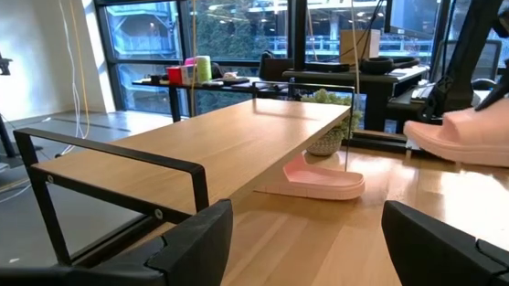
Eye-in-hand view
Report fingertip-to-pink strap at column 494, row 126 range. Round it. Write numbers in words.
Thirty-nine centimetres

